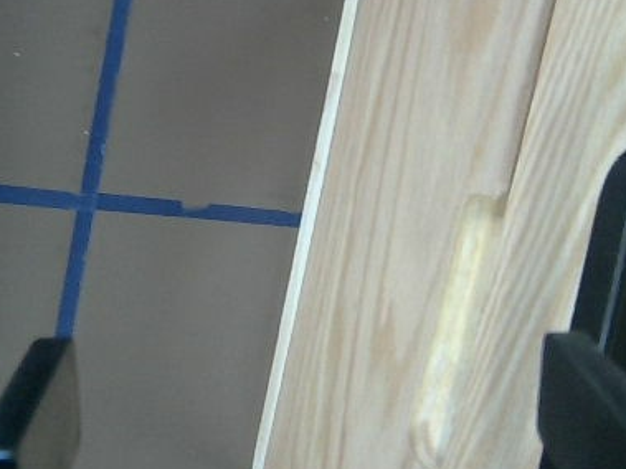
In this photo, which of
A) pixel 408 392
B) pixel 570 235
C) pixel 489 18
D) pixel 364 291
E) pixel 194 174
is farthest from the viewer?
pixel 194 174

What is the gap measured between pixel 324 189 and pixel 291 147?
32mm

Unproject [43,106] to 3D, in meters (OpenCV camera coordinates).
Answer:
(-0.140, -0.066, 0.389)

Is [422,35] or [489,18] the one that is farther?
[422,35]

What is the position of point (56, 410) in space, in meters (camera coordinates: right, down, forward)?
(-0.043, 0.030, 0.130)

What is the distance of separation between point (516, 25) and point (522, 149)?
52 millimetres

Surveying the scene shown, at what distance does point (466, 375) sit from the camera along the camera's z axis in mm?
333

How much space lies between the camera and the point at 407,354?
14.57 inches

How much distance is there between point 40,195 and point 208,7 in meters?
0.14

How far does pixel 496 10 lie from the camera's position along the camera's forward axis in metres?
0.33

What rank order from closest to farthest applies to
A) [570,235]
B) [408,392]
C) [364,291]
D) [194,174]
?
[570,235] → [408,392] → [364,291] → [194,174]

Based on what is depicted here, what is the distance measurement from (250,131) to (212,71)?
42mm

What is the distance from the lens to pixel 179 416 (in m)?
0.48

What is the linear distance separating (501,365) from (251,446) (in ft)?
0.79

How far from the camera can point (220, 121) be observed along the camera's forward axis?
0.43 metres

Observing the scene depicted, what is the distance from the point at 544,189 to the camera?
30.0cm

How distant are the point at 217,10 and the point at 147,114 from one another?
0.07 meters

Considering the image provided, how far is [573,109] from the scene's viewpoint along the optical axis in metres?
0.29

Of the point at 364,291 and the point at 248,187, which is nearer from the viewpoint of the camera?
the point at 364,291

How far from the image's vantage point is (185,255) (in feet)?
1.47

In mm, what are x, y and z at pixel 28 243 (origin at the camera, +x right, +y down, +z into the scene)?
(-152, 5, 406)

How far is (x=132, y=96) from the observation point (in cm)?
40.8

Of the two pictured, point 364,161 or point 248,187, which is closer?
point 364,161
